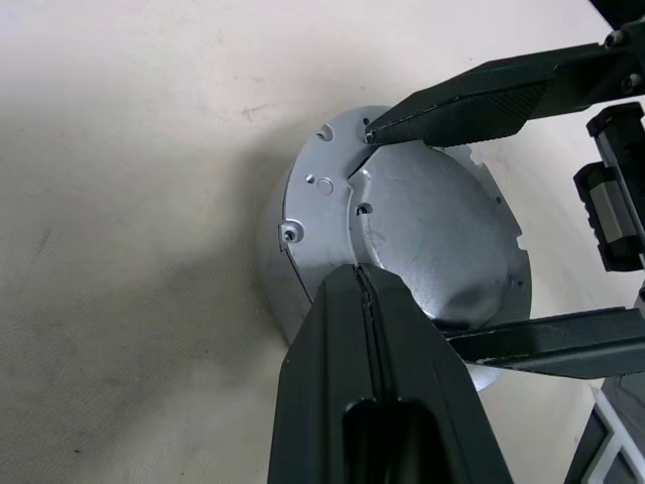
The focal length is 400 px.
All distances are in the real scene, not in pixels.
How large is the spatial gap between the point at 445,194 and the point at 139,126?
0.10 m

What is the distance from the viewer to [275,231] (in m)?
0.11

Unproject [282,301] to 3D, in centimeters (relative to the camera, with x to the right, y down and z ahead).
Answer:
(-1.1, 1.6, 11.0)

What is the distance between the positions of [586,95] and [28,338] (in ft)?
0.55

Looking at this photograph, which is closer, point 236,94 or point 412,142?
point 412,142

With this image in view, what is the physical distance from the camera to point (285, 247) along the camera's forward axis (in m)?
0.10

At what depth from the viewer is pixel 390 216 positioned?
0.11 m

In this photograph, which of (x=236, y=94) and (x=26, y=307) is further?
(x=236, y=94)

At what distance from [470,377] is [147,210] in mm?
102

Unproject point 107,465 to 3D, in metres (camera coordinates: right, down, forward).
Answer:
(-0.052, 0.054, 0.095)

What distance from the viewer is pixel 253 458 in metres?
0.11

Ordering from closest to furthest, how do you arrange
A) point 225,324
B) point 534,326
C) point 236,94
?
1. point 534,326
2. point 225,324
3. point 236,94

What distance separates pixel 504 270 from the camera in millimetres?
127

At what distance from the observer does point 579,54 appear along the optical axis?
108mm

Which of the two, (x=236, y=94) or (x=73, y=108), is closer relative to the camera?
(x=73, y=108)

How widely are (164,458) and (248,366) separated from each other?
31 millimetres

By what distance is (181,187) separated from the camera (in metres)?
0.13

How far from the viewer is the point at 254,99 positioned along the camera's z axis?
0.16m

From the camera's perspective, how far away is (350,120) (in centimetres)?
12.5

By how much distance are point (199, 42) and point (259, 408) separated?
0.454 ft

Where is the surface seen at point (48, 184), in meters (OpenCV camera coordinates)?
(-0.078, -0.017, 0.112)

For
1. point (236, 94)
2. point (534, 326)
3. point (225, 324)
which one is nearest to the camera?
point (534, 326)

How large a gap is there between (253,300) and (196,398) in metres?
0.03
